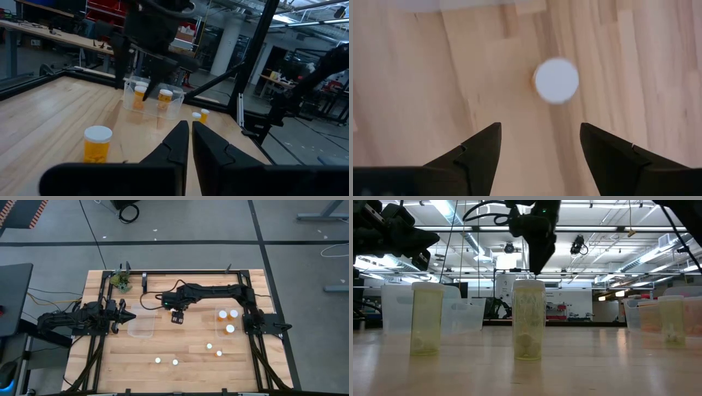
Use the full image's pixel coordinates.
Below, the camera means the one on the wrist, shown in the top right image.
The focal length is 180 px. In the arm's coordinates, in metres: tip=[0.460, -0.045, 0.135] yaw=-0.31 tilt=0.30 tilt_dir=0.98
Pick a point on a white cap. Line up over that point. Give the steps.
White cap: pixel (556, 80)
Spot straight below the gripper: (525, 105)
Gap right in the image: about 0.026 m
Gap up in the image: about 0.033 m
Image right, in the arm's axes = (cos(yaw), sin(yaw)) = (cos(-0.31), sin(-0.31)) = (0.952, -0.305)
Image up, in the arm's axes = (-sin(yaw), cos(yaw)) = (0.305, 0.952)
Move = gap right * image right + gap up * image up = 0.026 * (0.952, -0.305) + 0.033 * (0.305, 0.952) = (0.035, 0.023) m
Target = tip + move = (0.460, -0.045) + (0.035, 0.023) = (0.495, -0.022) m
Distance to move = sqrt(0.035^2 + 0.023^2) = 0.042 m
Lined up before moving (within 0.02 m)? 0.042 >= 0.02, so no
